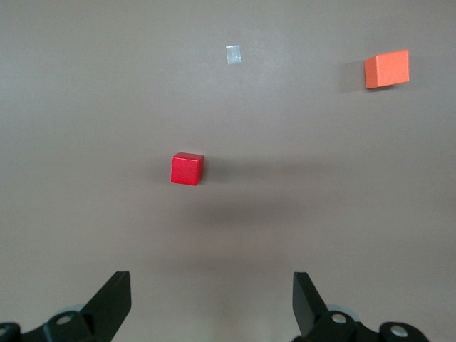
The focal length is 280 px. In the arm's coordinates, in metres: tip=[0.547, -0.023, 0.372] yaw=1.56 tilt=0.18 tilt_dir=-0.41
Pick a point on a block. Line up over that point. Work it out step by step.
Block: at (385, 69)
Spot straight below the gripper: (238, 156)
Gap right in the image ~ 0.240 m
Gap up in the image ~ 0.149 m
Image right, in the arm's axes = (cos(yaw), sin(yaw)) = (cos(1.56), sin(1.56)) = (0.011, 1.000)
Image up, in the arm's axes = (-sin(yaw), cos(yaw)) = (-1.000, 0.011)
Move = gap right * image right + gap up * image up = 0.240 * (0.011, 1.000) + 0.149 * (-1.000, 0.011) = (-0.146, 0.242) m
Goal = tip + move = (0.547, -0.023) + (-0.146, 0.242) = (0.401, 0.219) m
Length of the move = sqrt((-0.146)**2 + 0.242**2) = 0.283 m
Lined up already (within 0.02 m)? 0.283 >= 0.02, so no
